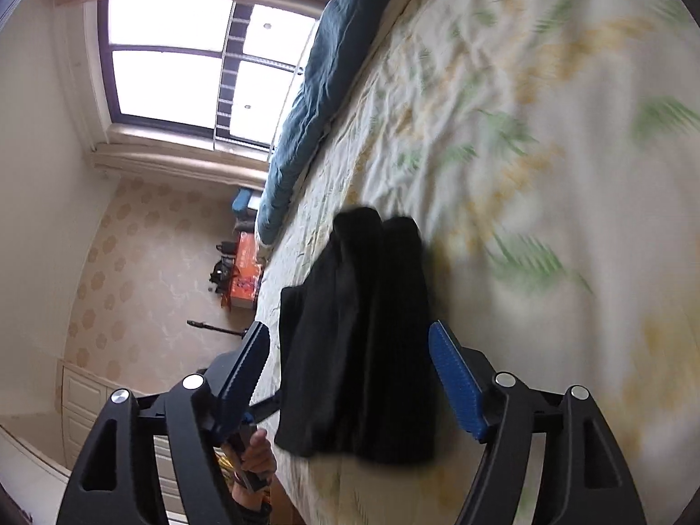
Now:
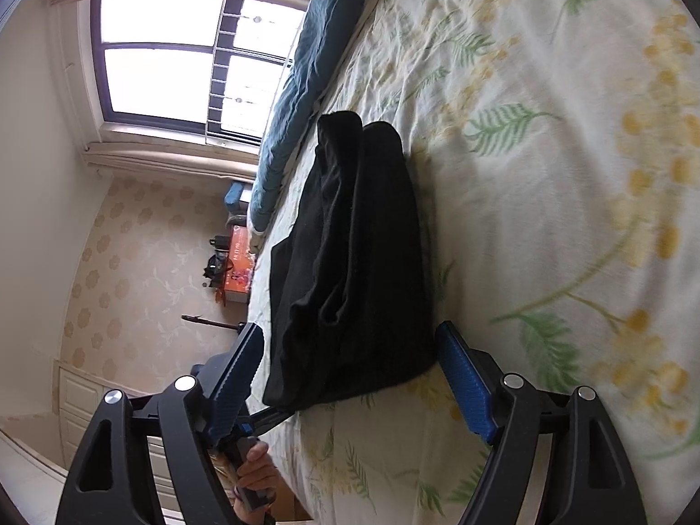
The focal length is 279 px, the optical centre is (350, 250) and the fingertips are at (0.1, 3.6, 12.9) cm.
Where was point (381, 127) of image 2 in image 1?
[401, 226]
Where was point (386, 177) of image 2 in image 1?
[403, 286]
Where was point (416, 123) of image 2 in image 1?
[436, 211]
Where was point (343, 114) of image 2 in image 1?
[360, 211]
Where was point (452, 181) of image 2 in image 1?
[470, 308]
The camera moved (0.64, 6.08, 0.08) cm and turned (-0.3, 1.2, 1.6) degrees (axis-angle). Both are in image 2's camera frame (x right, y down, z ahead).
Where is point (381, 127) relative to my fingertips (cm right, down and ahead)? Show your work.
Match in image 1: (401, 226)
Lens distortion: too large to triangulate
Depth by eye ≈ 16.5 cm
Right of the camera ≈ 2.0 cm
Down from the camera ≈ -7.9 cm
Offset = (right, down, depth) - fingertips = (2.0, -7.9, 16.5) - (0.1, 3.6, 12.9) = (1.9, -11.5, 3.6) cm
Between the fingers? no
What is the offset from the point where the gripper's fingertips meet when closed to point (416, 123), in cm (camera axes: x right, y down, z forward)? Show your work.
Match in image 1: (436, 211)
Lens distortion: too large to triangulate
Depth by eye ≈ 17.7 cm
Right of the camera ≈ 4.6 cm
Down from the camera ≈ -8.9 cm
Offset = (right, down, depth) - fingertips = (4.6, -8.9, 17.7) - (0.1, 3.6, 12.9) = (4.5, -12.5, 4.8) cm
Between the fingers? no
